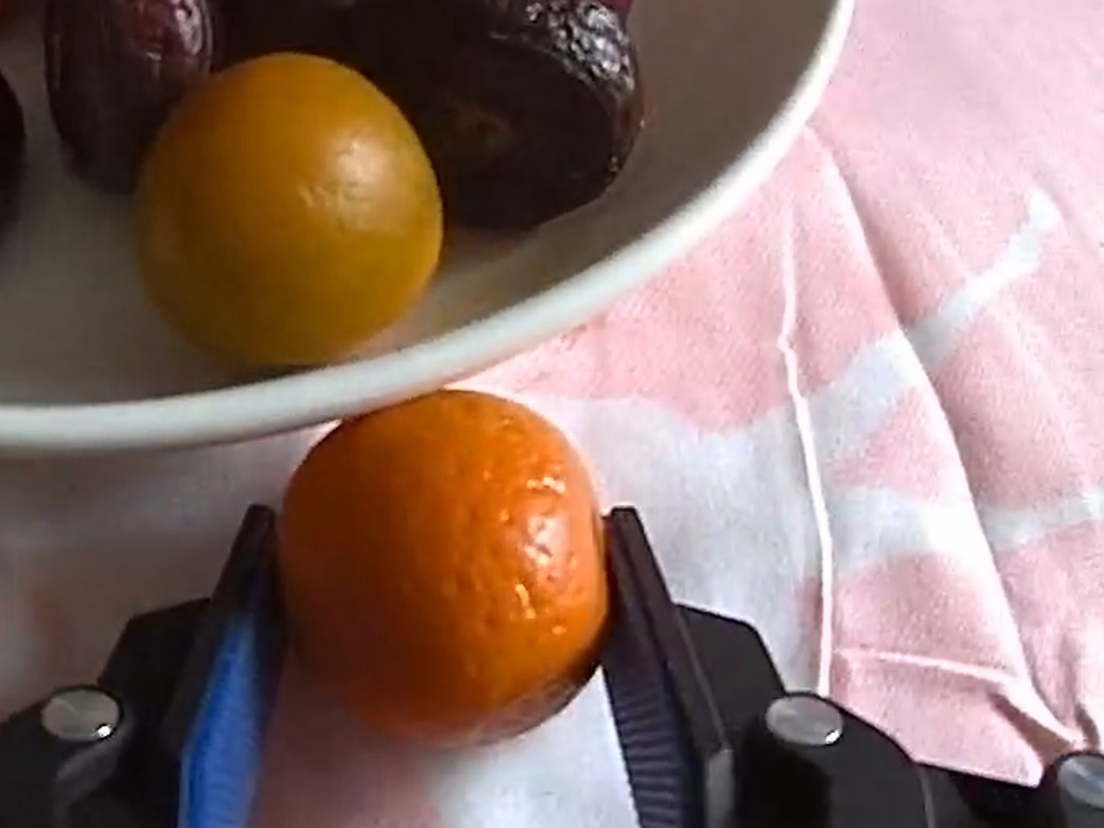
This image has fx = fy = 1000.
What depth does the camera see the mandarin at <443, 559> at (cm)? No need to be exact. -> About 9cm.
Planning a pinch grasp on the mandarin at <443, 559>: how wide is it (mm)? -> About 34mm.
